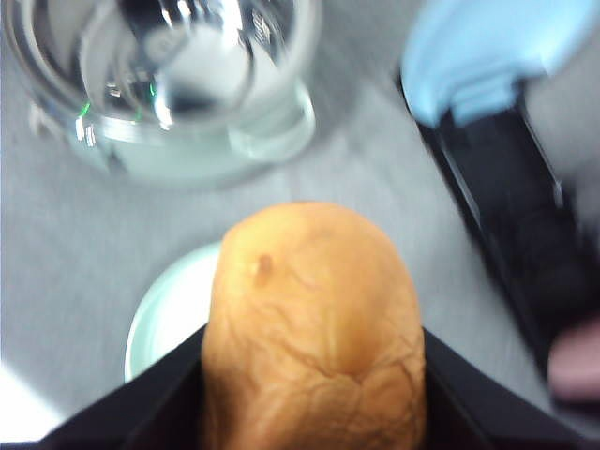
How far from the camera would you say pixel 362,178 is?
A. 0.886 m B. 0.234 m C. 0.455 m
C. 0.455 m

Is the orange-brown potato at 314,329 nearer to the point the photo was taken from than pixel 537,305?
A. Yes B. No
A. Yes

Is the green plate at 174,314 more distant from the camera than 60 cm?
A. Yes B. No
B. No

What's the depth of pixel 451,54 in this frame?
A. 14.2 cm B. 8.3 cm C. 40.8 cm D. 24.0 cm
C. 40.8 cm

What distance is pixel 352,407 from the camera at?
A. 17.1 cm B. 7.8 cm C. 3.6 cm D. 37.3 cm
B. 7.8 cm

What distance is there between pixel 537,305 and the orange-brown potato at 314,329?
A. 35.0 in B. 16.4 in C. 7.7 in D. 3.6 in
B. 16.4 in

